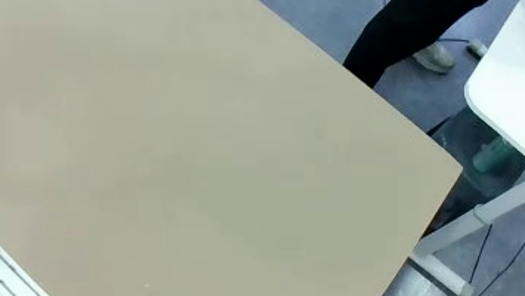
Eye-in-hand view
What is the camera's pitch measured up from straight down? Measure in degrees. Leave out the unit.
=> 32
